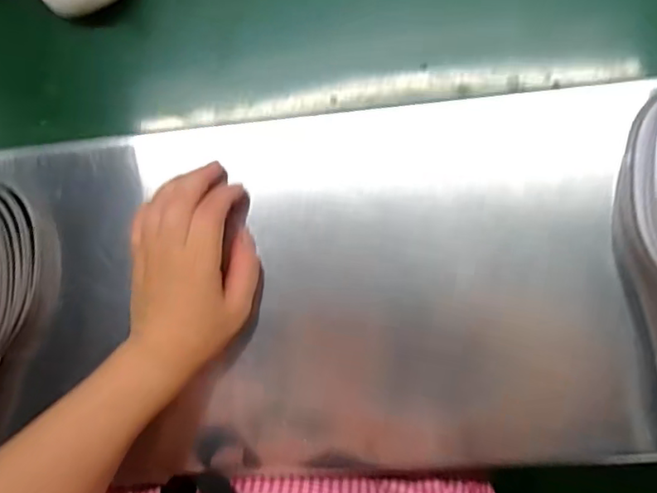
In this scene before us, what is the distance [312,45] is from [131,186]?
0.20 meters

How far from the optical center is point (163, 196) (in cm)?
35.3

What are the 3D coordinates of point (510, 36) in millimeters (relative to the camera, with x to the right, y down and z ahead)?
(146, -172, 510)

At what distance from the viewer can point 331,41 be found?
49.2 centimetres

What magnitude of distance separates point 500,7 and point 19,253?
0.42 metres

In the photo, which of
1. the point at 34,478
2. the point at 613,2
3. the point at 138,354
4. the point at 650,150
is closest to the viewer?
the point at 34,478

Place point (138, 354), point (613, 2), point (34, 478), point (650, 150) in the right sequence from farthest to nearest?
point (613, 2) → point (650, 150) → point (138, 354) → point (34, 478)

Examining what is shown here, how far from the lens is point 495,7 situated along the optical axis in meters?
0.50

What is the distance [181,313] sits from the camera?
1.098 feet

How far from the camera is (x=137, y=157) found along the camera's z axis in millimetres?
385

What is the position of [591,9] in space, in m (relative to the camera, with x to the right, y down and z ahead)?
(0.201, -0.183, 0.491)

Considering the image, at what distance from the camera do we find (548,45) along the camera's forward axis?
50.8cm

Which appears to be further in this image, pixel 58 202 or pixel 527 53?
pixel 527 53

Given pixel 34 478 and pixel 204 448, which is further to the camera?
pixel 204 448

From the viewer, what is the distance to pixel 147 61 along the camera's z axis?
1.503ft

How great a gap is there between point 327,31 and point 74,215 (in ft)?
0.82

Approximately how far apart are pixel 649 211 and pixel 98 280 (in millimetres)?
353

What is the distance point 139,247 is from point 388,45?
282 millimetres

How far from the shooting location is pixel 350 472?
1.367 feet

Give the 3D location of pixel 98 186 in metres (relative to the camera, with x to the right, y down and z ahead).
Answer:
(-0.160, -0.041, 0.386)

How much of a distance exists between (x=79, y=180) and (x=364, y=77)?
25.8cm

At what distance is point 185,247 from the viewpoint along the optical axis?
339mm
